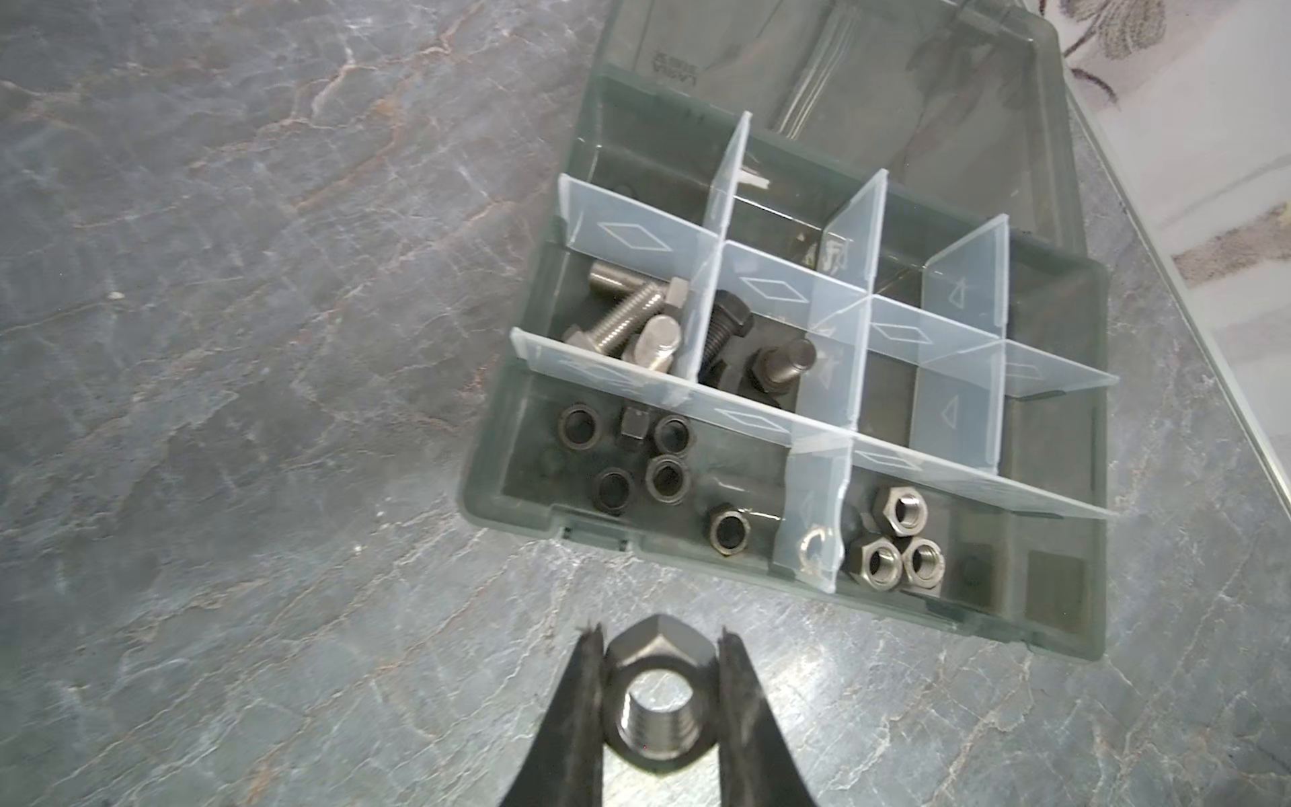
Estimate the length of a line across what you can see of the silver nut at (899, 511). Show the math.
Physical size ≈ 3.0 cm
Edges: (873, 514), (927, 509)
Size in pixels = √((927 - 873)² + (514 - 509)²) = 54 px
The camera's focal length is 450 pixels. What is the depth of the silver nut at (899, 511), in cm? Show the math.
Depth = focal length × physical size / size in pixels = 450 × 3.0 / 54 = 25.0 cm
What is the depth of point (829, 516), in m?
0.191
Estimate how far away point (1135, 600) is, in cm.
27.7
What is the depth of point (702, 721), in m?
0.073
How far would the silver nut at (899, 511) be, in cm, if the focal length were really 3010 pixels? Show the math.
Depth = focal length × physical size / size in pixels = 3010 × 3.0 / 54 = 167.2 cm
